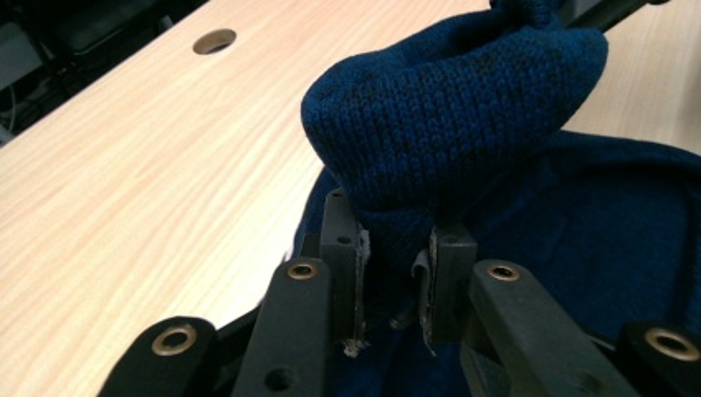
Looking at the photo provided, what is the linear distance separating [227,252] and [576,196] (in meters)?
0.212

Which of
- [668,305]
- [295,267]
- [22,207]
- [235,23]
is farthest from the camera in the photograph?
[235,23]

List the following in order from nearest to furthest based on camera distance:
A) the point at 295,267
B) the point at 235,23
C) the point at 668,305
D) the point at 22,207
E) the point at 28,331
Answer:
the point at 295,267 < the point at 668,305 < the point at 28,331 < the point at 22,207 < the point at 235,23

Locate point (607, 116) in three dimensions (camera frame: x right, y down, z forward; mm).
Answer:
(178, -57, 246)

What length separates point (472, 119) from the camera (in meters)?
0.077

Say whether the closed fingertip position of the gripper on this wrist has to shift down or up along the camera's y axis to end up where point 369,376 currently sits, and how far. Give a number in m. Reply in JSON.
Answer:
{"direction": "down", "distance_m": 0.073}

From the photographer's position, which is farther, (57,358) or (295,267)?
(57,358)

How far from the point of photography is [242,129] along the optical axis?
299 mm

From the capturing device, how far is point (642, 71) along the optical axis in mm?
266

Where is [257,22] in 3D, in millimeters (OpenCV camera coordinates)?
(-107, -202, 409)

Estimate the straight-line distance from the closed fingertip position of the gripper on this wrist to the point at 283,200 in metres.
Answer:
0.145

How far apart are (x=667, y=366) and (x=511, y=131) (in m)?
0.048

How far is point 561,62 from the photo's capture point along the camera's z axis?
74 millimetres

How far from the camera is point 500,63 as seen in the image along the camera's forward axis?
7.6 cm

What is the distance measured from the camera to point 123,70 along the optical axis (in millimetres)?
396

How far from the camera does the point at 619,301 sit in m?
0.169

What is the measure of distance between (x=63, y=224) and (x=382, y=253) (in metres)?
0.286

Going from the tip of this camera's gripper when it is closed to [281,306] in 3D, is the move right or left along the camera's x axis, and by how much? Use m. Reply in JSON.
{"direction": "left", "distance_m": 0.022}

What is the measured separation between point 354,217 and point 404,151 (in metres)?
0.023

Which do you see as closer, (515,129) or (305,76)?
(515,129)

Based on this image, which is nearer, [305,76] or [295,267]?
[295,267]

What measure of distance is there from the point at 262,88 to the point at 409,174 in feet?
0.924

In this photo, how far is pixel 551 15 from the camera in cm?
10.6

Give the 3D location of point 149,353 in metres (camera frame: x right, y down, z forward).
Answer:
(-0.031, 0.024, 0.055)

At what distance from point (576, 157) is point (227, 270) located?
0.220 metres

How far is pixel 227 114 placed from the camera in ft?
1.032

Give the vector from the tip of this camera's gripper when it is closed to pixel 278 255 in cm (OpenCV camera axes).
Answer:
(-5.4, 2.8, 10.9)
